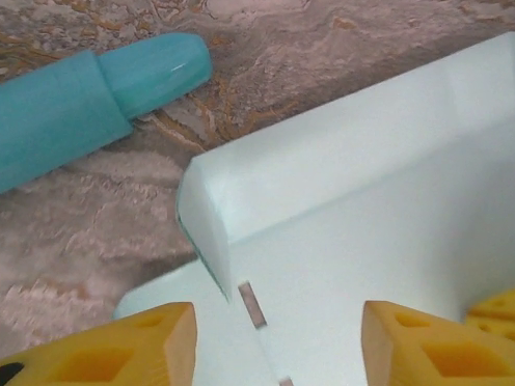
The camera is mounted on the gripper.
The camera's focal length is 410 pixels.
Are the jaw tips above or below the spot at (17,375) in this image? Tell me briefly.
In the image, the jaw tips are above the spot at (17,375).

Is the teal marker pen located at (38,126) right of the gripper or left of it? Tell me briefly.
Confirmed: left.

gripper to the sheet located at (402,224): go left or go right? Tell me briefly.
Easy: right.

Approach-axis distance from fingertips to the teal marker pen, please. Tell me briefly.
Roughly 5.3 centimetres.

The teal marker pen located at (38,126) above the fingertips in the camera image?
Yes.

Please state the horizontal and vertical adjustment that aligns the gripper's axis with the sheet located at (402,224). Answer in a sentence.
It's 5.5 centimetres right and 2.6 centimetres down.

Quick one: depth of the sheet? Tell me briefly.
About 17.9 centimetres from the camera.

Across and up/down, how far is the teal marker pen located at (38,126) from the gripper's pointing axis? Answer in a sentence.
You'd move 7.6 centimetres left and 3.0 centimetres up.

